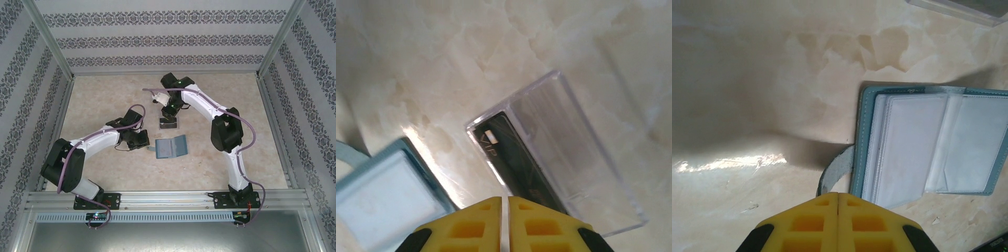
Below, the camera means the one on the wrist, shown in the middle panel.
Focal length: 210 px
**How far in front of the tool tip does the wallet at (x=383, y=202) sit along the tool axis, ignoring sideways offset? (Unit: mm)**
73 mm

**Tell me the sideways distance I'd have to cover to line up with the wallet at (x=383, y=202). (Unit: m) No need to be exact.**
0.11 m left

